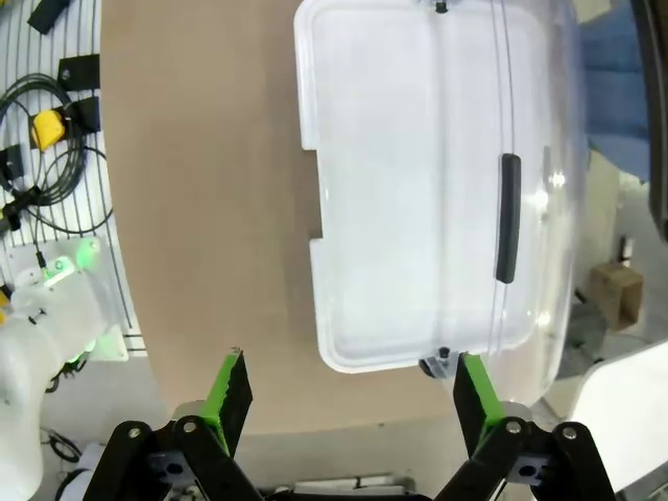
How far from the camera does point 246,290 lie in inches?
18.00

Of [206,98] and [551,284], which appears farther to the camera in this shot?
[551,284]

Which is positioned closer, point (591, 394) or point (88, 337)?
point (88, 337)

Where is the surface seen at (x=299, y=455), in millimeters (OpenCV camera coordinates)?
(-163, 880, 1538)

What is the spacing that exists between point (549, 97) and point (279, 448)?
5.319ft

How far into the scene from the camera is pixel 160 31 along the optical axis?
0.35 metres

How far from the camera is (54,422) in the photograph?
5.270 ft

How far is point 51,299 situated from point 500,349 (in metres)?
0.69

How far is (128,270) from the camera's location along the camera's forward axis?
434mm

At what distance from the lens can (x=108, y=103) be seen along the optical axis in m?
0.37

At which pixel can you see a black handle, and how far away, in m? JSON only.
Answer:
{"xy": [506, 216], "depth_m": 0.246}

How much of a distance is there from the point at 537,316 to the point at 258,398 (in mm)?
424

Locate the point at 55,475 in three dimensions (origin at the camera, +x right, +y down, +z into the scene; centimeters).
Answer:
(-186.0, 143.6, 170.4)

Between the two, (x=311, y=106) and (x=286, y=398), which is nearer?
(x=311, y=106)

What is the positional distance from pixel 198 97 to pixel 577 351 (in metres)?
1.35

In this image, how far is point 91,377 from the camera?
1.53 m

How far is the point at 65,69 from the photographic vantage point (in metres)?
0.45

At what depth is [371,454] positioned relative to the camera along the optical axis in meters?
1.56
